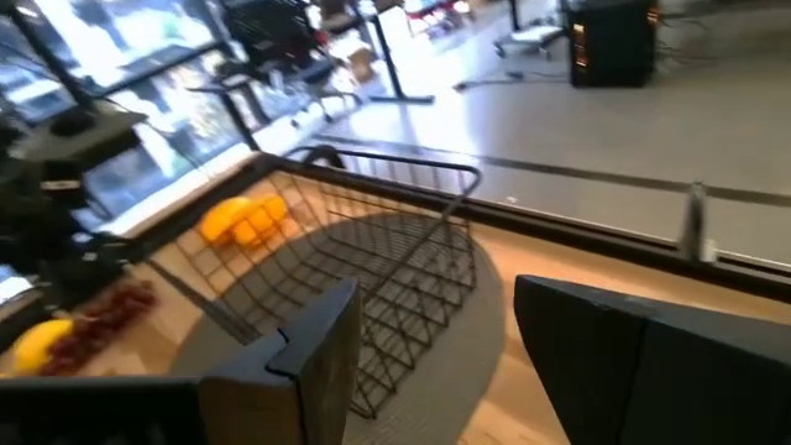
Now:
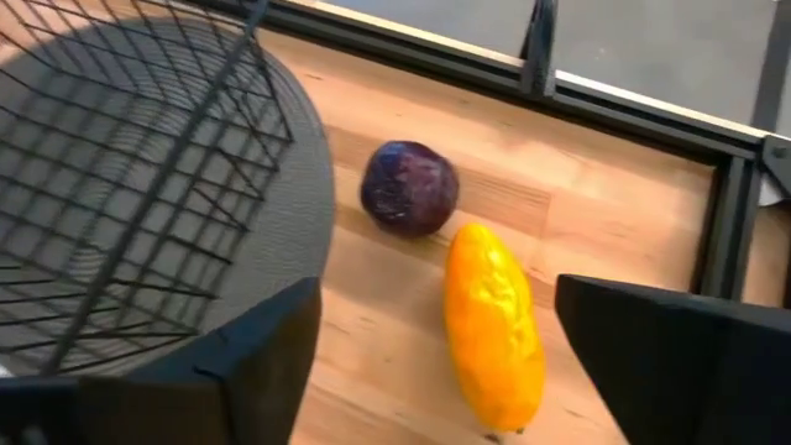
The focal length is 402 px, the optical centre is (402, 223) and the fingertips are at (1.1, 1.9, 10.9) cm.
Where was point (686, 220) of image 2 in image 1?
out of view
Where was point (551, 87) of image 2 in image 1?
[712, 256]
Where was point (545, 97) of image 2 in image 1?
[703, 262]
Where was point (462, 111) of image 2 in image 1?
[624, 276]
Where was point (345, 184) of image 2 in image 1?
[511, 321]
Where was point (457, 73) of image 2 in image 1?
[620, 246]
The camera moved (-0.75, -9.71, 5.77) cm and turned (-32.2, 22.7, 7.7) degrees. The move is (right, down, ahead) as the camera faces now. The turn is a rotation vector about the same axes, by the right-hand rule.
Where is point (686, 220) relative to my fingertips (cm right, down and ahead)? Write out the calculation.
In image 1: out of view, so can't triangulate
Depth by eye ≈ 28.3 cm
Right of the camera ≈ 20.2 cm
Down from the camera ≈ -0.2 cm
From the fingertips = (right, down, depth) - fingertips = (20.2, -0.2, 28.3) - (1.1, 1.9, 10.9) = (19.1, -2.1, 17.4) cm
Between the fingers? no
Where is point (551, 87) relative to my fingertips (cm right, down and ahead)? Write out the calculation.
In image 1: (712, 256)
Lens distortion: small
Corrected for the turn = (712, 256) rotated by (32.2, -22.7, -7.7) degrees = (517, -2)
Parallax in y = -2 - 87 = -89 px
Pixels from centre = -2 - 223 = -225 px
Depth = (focal length * move down - pixels from centre * move ahead) / parallax = (402 * (-9.71) - (-225) * 5.77) / (-89) = (-3903.42 - (-1298.25)) / (-89) = -2605.17 / (-89) = 29.3 cm
Right of the camera = (x - centre x) * depth / focal length = (551 - 402) * 29.3 / 402 = 10.9 cm
Down from the camera = (y - centre y) * depth / focal length = (87 - 223) * 29.3 / 402 = -9.9 cm
From the fingertips = (right, down, depth) - fingertips = (10.9, -9.9, 29.3) - (1.1, 1.9, 10.9) = (9.8, -11.8, 18.4) cm
Between the fingers? no
